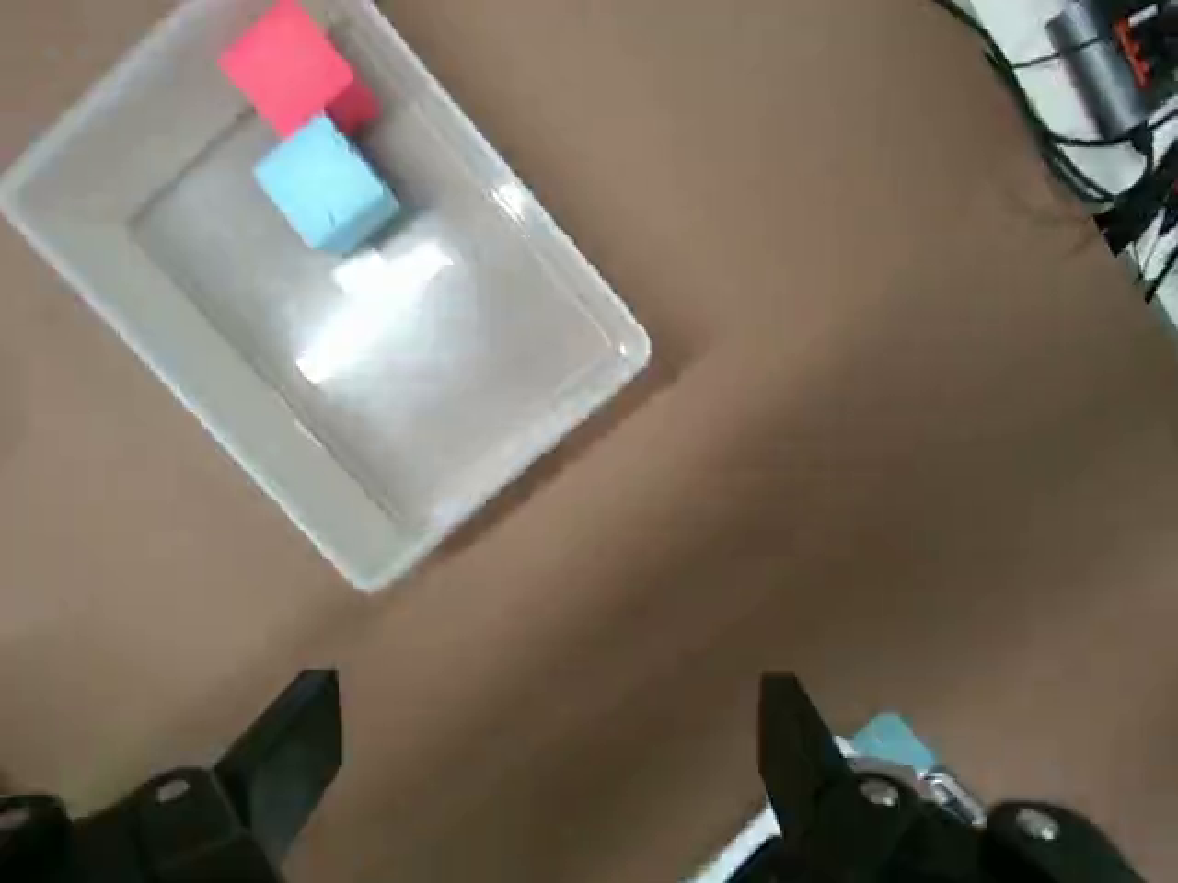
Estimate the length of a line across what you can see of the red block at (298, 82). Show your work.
Physical span ~ 6.1 cm
Edges: (260, 115), (336, 51)
Span in the image = sqrt((336 - 260)**2 + (115 - 51)**2) = 99 px
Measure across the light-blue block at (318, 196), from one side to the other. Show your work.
Physical span ~ 6.1 cm
Edges: (289, 221), (363, 159)
Span in the image = sqrt((363 - 289)**2 + (221 - 159)**2) = 97 px
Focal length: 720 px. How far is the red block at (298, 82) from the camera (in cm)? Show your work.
Distance = focal length * physical span / span in the image = 720 * 6.1 / 99 = 44.4 cm
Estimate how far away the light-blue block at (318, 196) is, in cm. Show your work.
Distance = focal length * physical span / span in the image = 720 * 6.1 / 97 = 45.3 cm
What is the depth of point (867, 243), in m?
0.517
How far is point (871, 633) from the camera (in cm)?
56.2
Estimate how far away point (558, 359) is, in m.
0.526
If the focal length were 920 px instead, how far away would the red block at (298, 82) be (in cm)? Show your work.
Distance = focal length * physical span / span in the image = 920 * 6.1 / 99 = 56.7 cm
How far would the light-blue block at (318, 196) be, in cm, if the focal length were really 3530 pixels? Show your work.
Distance = focal length * physical span / span in the image = 3530 * 6.1 / 97 = 222.0 cm
